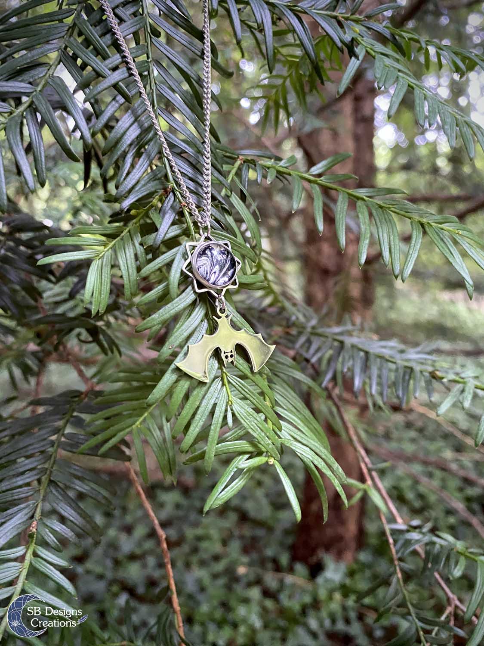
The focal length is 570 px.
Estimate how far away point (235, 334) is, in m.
0.171
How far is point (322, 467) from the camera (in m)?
0.165
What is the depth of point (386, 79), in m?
0.200
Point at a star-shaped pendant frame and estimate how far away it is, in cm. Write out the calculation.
Pixel: (195, 274)
Opposite edges: (195, 242), (223, 294)
Size in pixels = sqrt((223 - 195)^2 + (294 - 242)^2) = 59 px
Actual size: about 1.8 cm
Distance = focal length * actual size / size in pixels = 570 * 1.8 / 59 = 17.4 cm
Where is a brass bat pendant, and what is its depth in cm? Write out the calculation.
Pixel: (226, 349)
Opposite edges: (175, 364), (274, 346)
Size in pixels = sqrt((274 - 175)^2 + (364 - 346)^2) = 101 px
Actual size: about 3.0 cm
Distance = focal length * actual size / size in pixels = 570 * 3.0 / 101 = 16.9 cm
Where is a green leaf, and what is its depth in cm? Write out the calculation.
Pixel: (215, 430)
Opposite edges: (205, 472), (224, 388)
Size in pixels = sqrt((224 - 205)^2 + (472 - 388)^2) = 86 px
Actual size: about 2.3 cm
Distance = focal length * actual size / size in pixels = 570 * 2.3 / 86 = 15.2 cm
